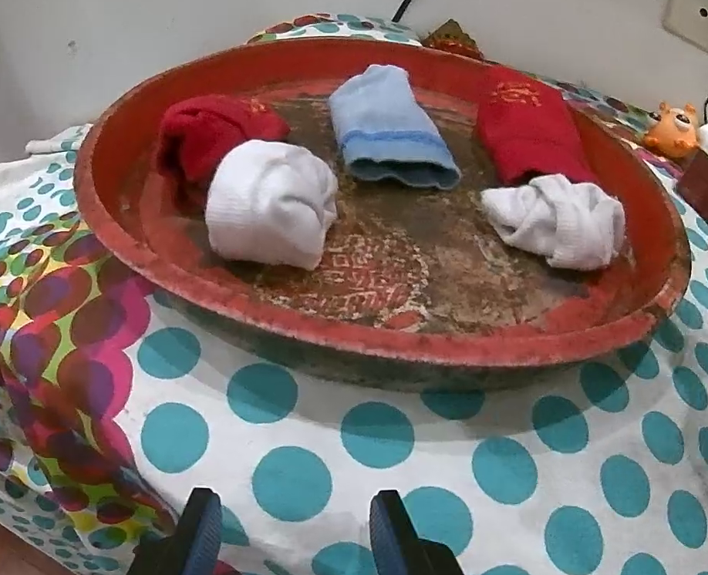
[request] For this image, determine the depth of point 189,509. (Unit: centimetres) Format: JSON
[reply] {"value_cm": 9.3}
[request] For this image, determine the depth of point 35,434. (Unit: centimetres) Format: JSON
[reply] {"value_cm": 17.5}
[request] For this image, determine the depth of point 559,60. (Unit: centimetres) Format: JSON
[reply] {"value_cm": 45.4}
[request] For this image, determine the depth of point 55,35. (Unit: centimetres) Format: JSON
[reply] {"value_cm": 51.8}
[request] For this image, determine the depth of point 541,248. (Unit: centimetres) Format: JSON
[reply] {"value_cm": 21.4}
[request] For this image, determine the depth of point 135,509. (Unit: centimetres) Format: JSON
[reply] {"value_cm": 21.9}
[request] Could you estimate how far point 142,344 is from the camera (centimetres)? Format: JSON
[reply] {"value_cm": 16.4}
